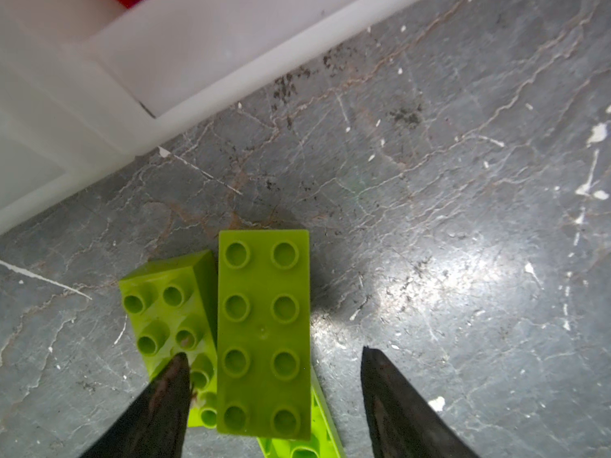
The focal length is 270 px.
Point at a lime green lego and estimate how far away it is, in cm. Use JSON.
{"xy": [263, 405], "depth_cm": 8.7}
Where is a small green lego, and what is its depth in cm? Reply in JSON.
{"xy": [318, 454], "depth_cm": 11.3}
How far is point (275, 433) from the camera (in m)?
0.085
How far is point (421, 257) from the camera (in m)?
0.108
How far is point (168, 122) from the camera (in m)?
0.076
